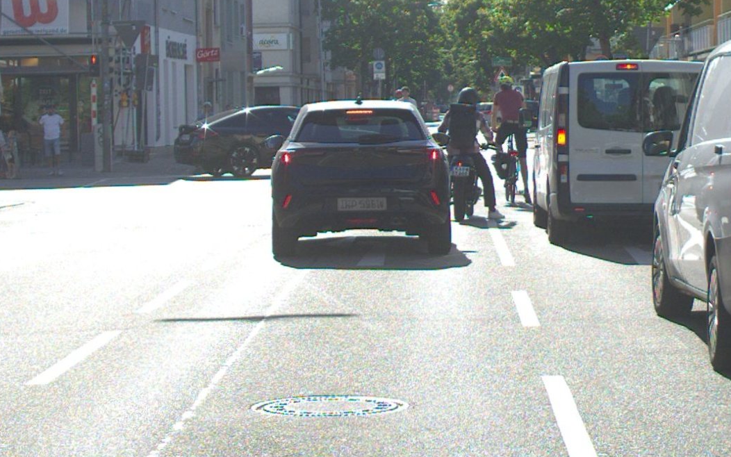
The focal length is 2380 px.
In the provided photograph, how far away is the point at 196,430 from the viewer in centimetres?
1080

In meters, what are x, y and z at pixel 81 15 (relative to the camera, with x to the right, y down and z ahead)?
(-7.51, -5.60, 63.16)

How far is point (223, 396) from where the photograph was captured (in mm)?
12248

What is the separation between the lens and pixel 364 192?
2290 centimetres

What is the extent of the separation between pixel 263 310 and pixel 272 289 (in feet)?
6.66

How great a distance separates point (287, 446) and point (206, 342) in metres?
4.98

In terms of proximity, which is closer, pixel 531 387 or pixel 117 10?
pixel 531 387

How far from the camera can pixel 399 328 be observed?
51.8 ft

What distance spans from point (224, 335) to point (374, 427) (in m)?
4.78

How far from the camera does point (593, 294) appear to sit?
18.5 metres

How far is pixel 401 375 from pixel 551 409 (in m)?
1.84

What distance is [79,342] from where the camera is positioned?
15.4 meters

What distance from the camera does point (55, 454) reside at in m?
10.3

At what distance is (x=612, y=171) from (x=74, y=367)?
38.1 ft

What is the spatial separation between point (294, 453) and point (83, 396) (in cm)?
245

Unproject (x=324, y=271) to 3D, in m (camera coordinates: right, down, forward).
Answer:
(-0.37, 0.38, 21.03)

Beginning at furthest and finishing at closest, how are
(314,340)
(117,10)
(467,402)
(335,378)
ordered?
(117,10) → (314,340) → (335,378) → (467,402)

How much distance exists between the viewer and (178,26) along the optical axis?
7043cm

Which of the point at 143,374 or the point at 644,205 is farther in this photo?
the point at 644,205

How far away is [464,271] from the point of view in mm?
20844

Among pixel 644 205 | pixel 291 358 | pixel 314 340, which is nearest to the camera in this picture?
pixel 291 358

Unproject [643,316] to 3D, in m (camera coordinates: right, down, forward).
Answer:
(1.93, 0.61, 16.56)
